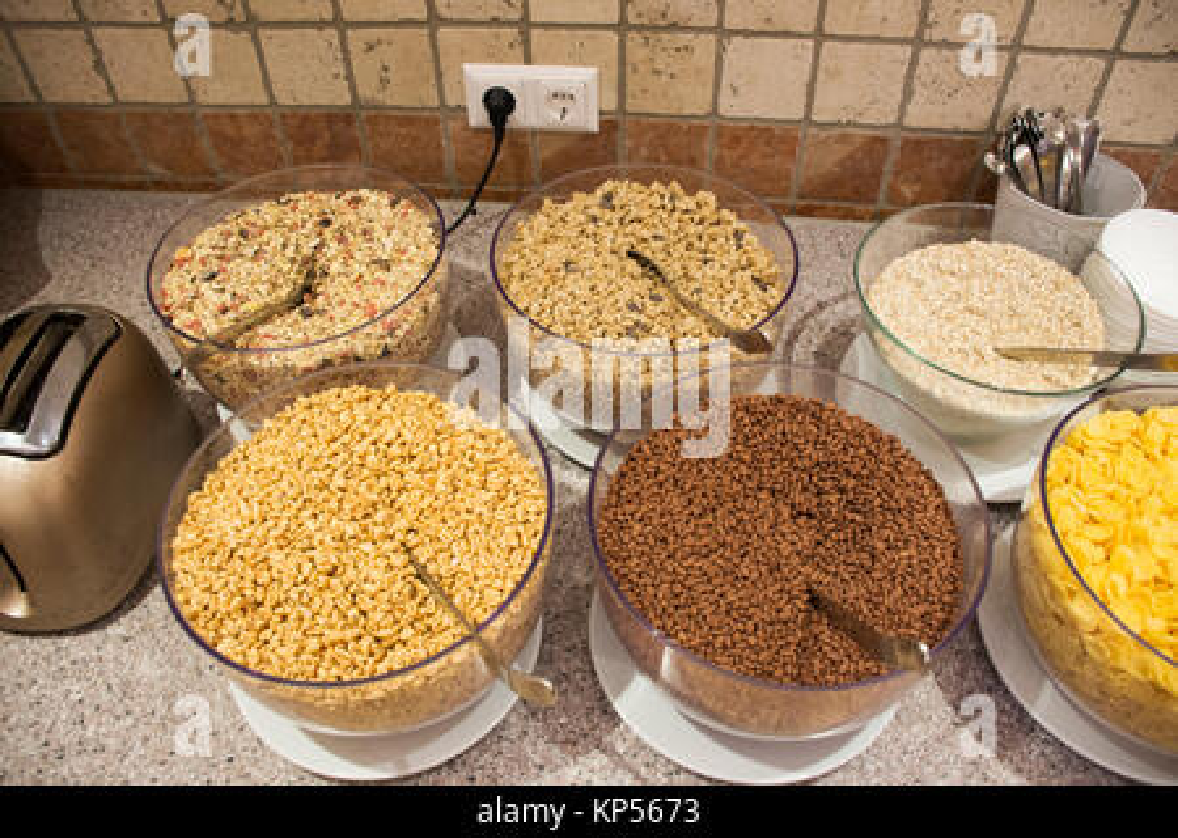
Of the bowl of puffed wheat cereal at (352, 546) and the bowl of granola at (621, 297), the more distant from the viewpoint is the bowl of granola.
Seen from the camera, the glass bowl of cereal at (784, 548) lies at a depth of 91.0 cm.
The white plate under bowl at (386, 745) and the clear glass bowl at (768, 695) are 28.7 cm apart.
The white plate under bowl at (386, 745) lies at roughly 91.6 cm from the camera.
